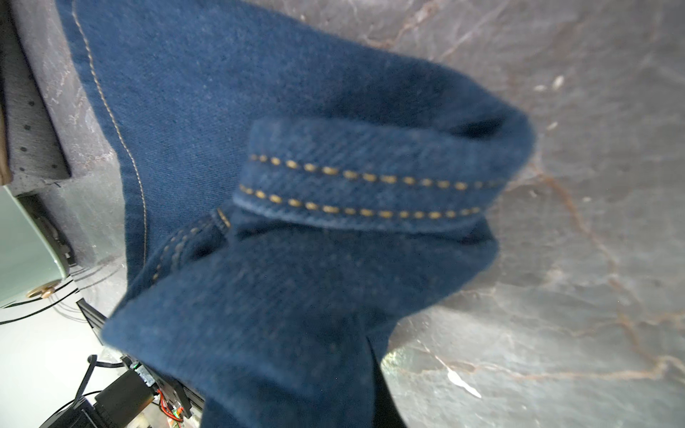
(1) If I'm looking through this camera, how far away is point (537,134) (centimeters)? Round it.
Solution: 7 cm from the camera.
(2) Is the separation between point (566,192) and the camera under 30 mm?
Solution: No.
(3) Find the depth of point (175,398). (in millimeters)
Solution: Maybe 353 mm.
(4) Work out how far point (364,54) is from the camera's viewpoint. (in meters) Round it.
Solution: Point (364,54) sits about 0.07 m away.
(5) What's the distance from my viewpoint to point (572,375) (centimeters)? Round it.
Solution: It's 9 cm away.
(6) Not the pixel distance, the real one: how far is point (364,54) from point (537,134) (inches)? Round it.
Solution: I get 2 in.
